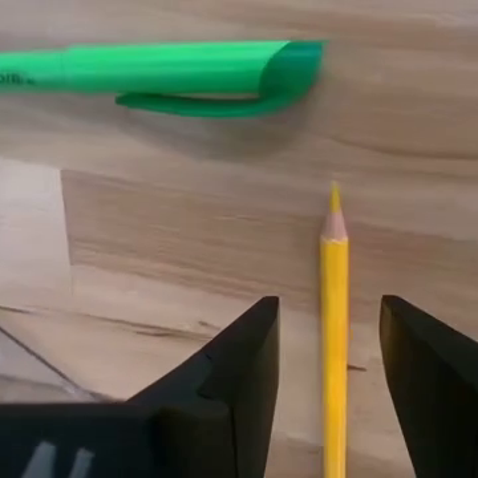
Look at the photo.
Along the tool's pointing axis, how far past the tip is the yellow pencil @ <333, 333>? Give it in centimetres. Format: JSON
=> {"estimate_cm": 2.0}
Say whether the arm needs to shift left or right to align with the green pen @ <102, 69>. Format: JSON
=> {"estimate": "left"}
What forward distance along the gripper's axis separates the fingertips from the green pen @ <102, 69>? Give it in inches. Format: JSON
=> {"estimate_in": 0.8}
